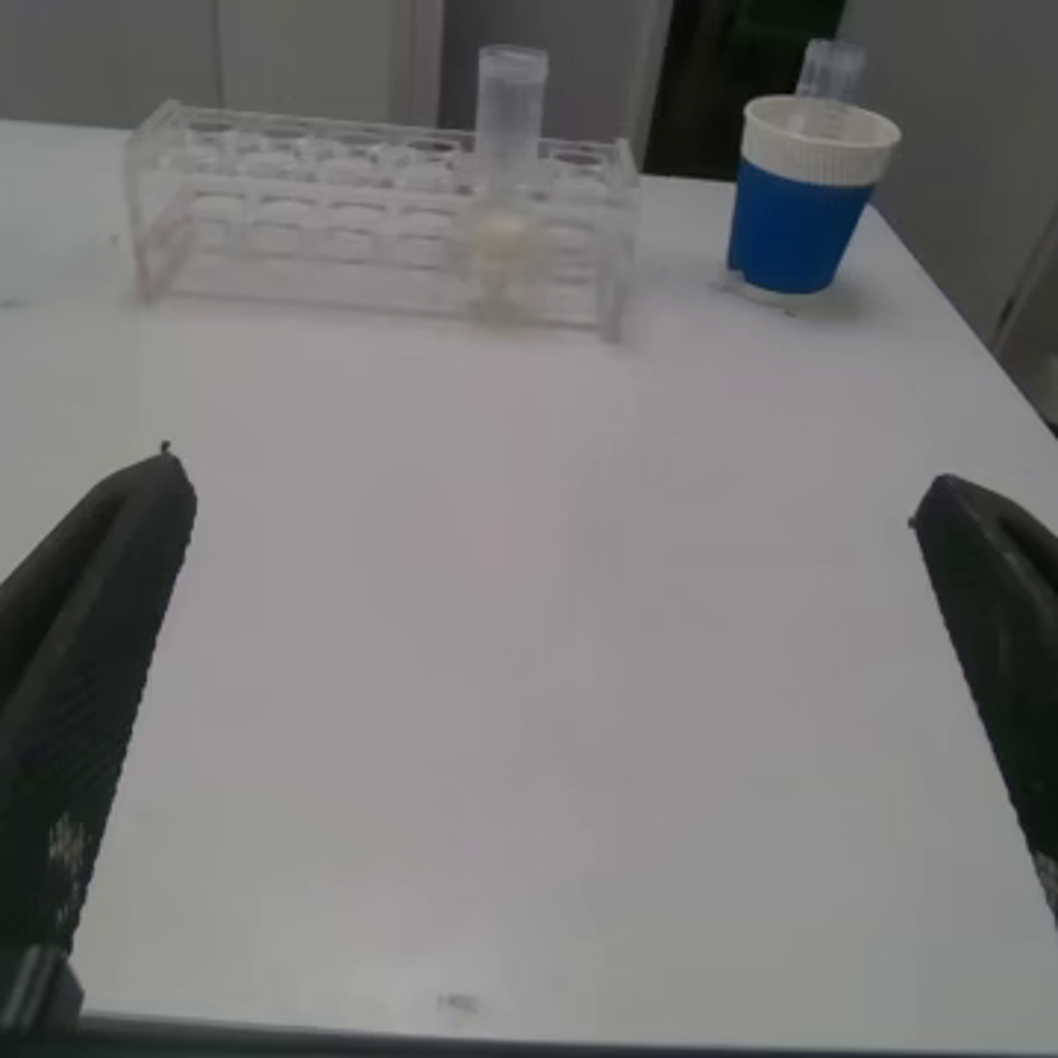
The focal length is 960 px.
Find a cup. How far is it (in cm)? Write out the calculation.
Pixel: (806, 174)
Opposite edges: (738, 192), (863, 207)
Size in the image = √((863 − 738)² + (207 − 192)²) = 126 px
Actual size ≈ 6.2 cm
Distance = focal length × actual size / size in the image = 960 × 6.2 / 126 = 47.2 cm
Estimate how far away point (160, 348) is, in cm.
43.6
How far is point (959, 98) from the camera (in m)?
1.409
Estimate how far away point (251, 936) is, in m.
0.231
